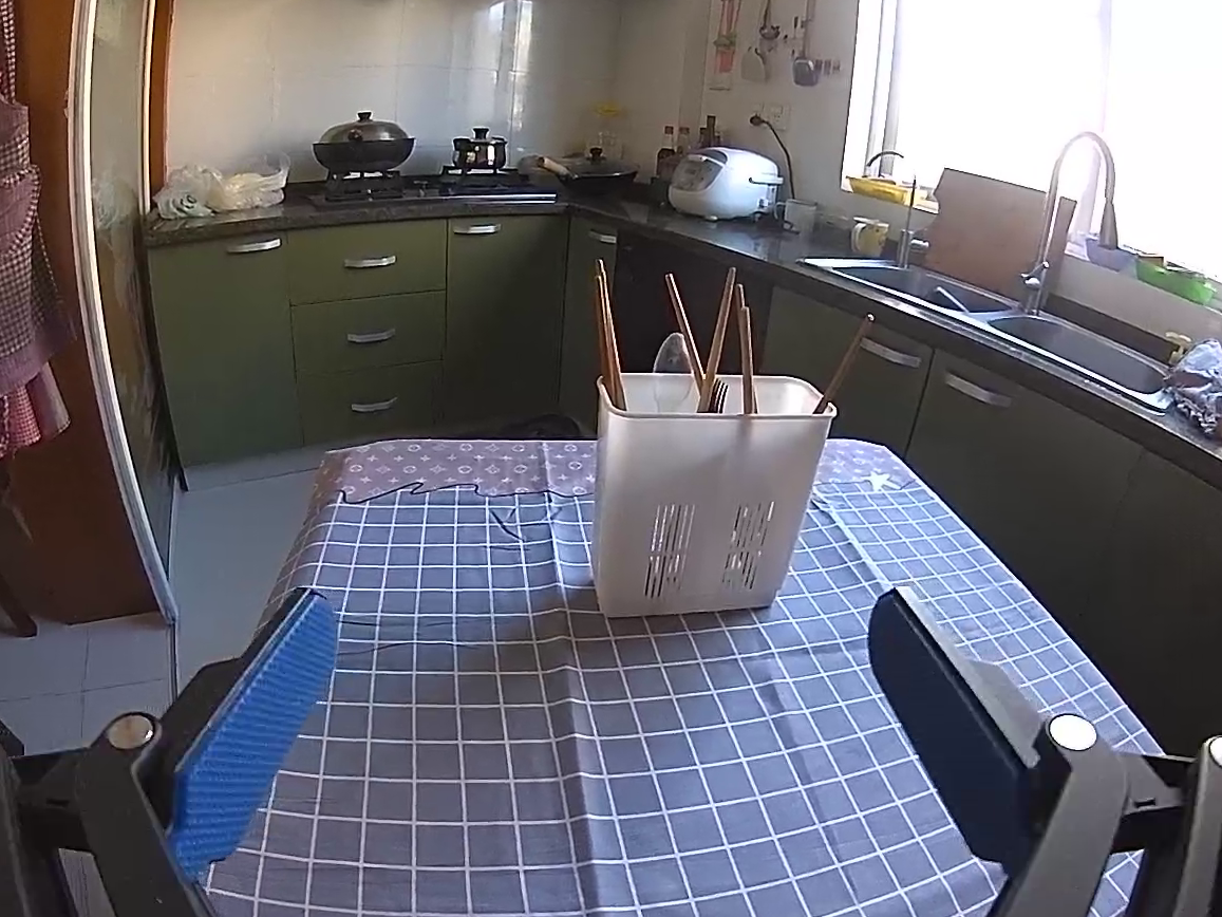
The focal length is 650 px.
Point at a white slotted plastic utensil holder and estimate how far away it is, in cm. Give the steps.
Location: (713, 502)
Edge pixels: (594, 494), (809, 497)
Size in pixels = sqrt((809 - 594)^2 + (497 - 494)^2) = 215 px
Physical size: about 14.1 cm
Distance = focal length * physical size / size in pixels = 650 * 14.1 / 215 = 42.6 cm
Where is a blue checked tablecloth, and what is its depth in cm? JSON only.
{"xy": [607, 782], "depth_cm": 31.3}
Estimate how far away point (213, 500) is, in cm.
168.6
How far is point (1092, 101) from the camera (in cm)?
108.0
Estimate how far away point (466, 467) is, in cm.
61.2
